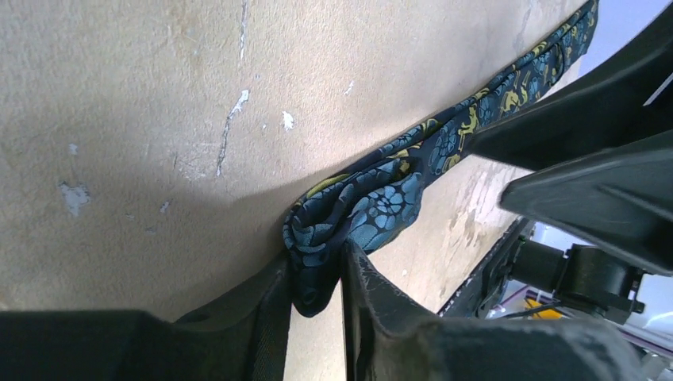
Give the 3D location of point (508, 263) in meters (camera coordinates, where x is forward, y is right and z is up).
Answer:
(0.474, 0.233, -0.097)

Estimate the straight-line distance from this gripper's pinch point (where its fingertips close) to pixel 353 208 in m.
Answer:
0.023

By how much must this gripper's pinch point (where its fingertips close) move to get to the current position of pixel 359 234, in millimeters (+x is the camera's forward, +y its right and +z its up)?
(5, 16, 7)

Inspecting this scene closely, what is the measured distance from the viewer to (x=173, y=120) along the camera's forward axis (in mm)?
98

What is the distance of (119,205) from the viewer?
0.094 metres

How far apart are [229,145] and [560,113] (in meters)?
0.155

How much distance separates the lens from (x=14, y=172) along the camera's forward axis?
7.6 centimetres

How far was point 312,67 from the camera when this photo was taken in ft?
0.433

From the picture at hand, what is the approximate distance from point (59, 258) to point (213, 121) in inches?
2.16

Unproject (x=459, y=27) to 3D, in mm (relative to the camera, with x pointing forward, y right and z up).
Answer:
(211, 74, 104)

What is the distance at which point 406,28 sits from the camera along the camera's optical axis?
17.1 centimetres

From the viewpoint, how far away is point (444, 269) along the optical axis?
325 mm

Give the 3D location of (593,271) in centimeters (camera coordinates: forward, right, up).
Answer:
(40.9, 30.5, -9.5)

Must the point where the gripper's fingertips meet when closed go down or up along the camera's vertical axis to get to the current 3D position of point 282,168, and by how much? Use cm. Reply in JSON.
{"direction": "up", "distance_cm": 3.5}

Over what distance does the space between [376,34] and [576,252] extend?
0.439 metres

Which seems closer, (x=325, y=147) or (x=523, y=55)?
(x=325, y=147)

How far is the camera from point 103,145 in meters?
0.087

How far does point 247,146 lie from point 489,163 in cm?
27.8

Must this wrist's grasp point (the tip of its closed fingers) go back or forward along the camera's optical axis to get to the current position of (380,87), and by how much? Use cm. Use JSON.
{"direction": "forward", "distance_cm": 1.9}

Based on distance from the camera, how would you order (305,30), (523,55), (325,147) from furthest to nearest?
(523,55)
(325,147)
(305,30)

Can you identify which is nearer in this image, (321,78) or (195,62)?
(195,62)

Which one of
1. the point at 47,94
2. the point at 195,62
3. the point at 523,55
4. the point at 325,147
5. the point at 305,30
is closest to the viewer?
the point at 47,94

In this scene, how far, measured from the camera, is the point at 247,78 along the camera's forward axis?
0.368 feet

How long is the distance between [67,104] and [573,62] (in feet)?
1.843

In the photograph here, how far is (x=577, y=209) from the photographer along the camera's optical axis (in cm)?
14.4

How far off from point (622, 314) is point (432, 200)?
30.8cm

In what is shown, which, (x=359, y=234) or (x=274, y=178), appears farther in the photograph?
(x=359, y=234)
